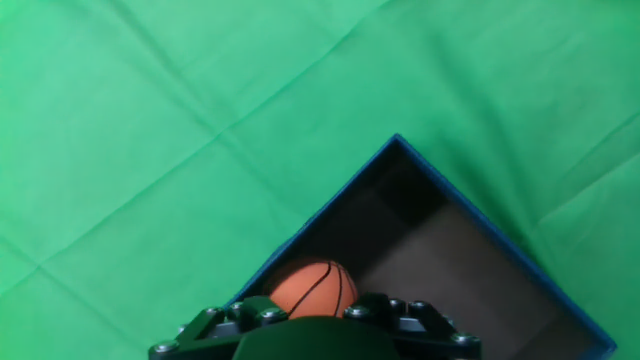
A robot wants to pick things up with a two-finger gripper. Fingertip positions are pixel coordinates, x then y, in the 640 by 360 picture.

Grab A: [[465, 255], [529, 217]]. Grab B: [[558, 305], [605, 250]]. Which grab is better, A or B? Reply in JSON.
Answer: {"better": "A", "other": "off_balance"}

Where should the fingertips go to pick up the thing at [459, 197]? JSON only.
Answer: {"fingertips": [[481, 252], [513, 222]]}

